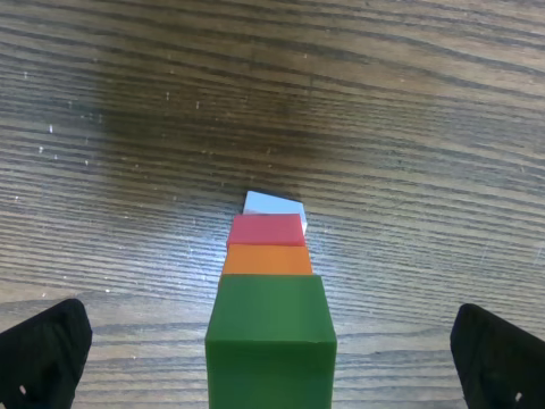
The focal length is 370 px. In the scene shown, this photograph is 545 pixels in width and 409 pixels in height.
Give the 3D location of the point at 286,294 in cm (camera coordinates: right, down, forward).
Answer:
(0.3, 2.2, 8.9)

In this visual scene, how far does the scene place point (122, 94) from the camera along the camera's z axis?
0.515 ft

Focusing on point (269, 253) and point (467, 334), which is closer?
point (467, 334)

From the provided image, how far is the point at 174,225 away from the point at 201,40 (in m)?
0.082

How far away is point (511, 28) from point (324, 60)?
3.02 inches

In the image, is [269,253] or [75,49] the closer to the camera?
[269,253]

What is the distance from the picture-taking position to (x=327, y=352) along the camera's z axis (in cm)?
7.4

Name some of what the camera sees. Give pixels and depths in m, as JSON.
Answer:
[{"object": "orange cube", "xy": [266, 260], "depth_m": 0.109}, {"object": "green cube", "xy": [270, 330], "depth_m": 0.077}, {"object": "pale cube", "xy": [275, 205], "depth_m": 0.167}, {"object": "red cube", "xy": [268, 230], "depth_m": 0.131}]

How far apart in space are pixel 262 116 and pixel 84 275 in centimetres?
11.6

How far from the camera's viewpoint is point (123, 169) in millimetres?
166

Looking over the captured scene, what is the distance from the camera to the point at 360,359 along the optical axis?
0.196 meters

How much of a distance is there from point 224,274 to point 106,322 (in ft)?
0.409

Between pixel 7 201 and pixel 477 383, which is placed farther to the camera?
pixel 7 201

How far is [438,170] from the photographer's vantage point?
16.8 centimetres

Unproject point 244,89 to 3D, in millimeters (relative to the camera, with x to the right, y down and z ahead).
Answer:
(-12, -49, 157)

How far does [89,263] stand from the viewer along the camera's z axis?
17.9 centimetres

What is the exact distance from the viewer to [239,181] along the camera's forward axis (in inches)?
6.63

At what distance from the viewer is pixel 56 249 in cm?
17.7
